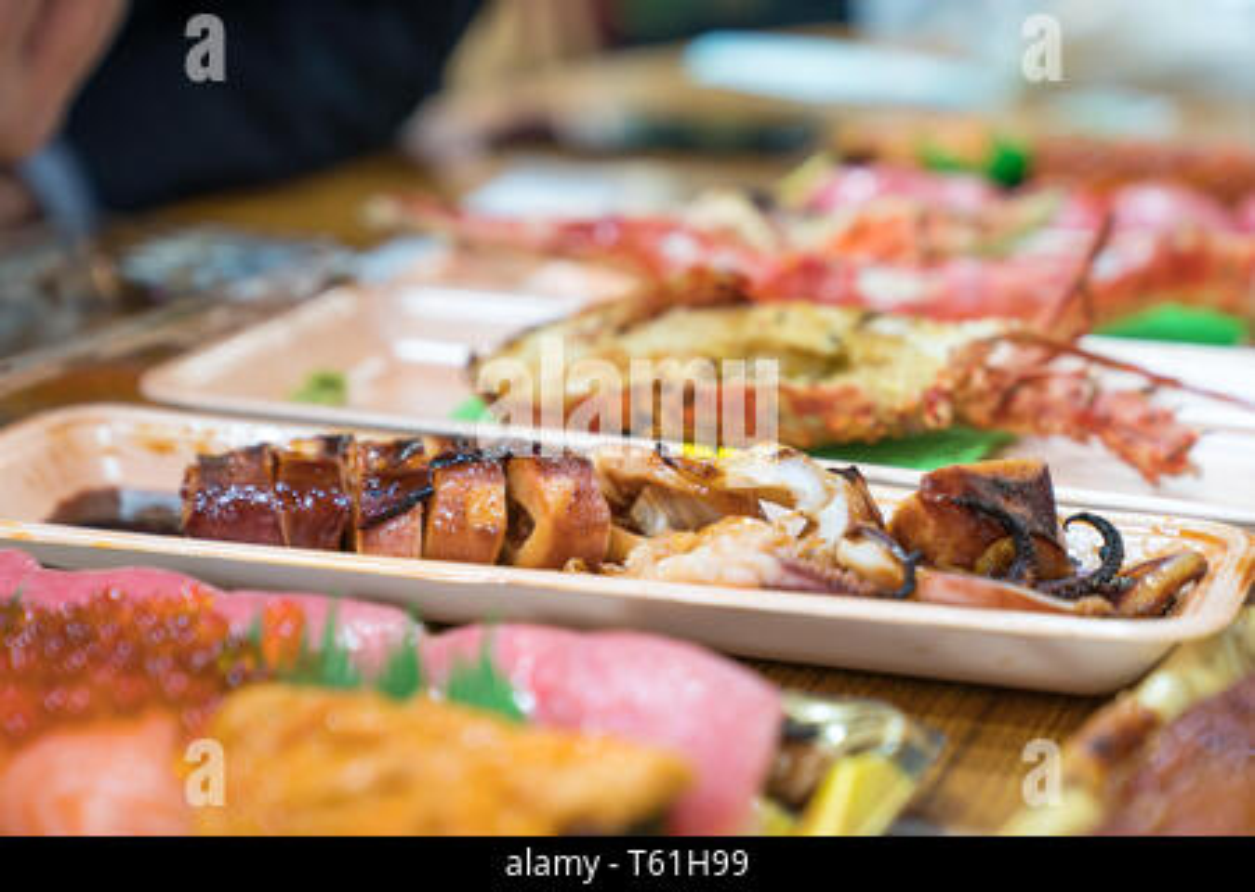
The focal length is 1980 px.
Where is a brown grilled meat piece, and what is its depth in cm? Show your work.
Pixel: (556, 511)
Edge pixels: (536, 455), (570, 558)
Size in the image = √((570 − 536)² + (558 − 455)²) = 108 px
Real size ≈ 2.5 cm
Distance = focal length × real size / size in the image = 1980 × 2.5 / 108 = 45.8 cm
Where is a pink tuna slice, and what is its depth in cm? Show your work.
Pixel: (642, 706)
Edge pixels: (428, 639), (771, 762)
Size in the image = √((771 − 428)² + (762 − 639)²) = 364 px
Real size ≈ 6.9 cm
Distance = focal length × real size / size in the image = 1980 × 6.9 / 364 = 37.5 cm
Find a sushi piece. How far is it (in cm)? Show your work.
Pixel: (425, 770)
Edge pixels: (213, 737), (681, 787)
Size in the image = √((681 − 213)² + (787 − 737)²) = 471 px
Real size ≈ 8.4 cm
Distance = focal length × real size / size in the image = 1980 × 8.4 / 471 = 35.3 cm
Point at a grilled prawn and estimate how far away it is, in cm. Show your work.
Pixel: (824, 374)
Edge pixels: (483, 358), (1192, 430)
Size in the image = √((1192 − 483)² + (430 − 358)²) = 713 px
Real size ≈ 20.1 cm
Distance = focal length × real size / size in the image = 1980 × 20.1 / 713 = 55.8 cm
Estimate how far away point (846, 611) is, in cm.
41.0
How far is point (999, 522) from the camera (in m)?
0.435
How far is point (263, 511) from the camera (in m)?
0.462
